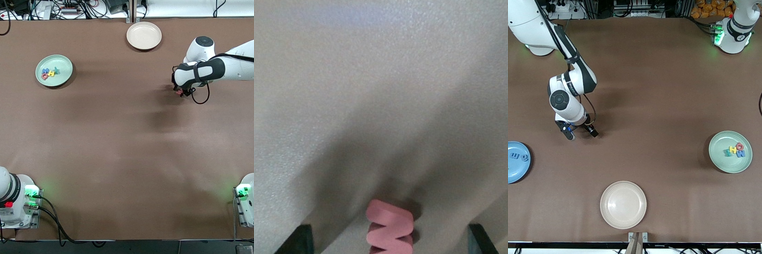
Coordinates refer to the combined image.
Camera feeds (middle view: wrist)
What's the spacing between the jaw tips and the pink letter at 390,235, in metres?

About 0.030 metres.

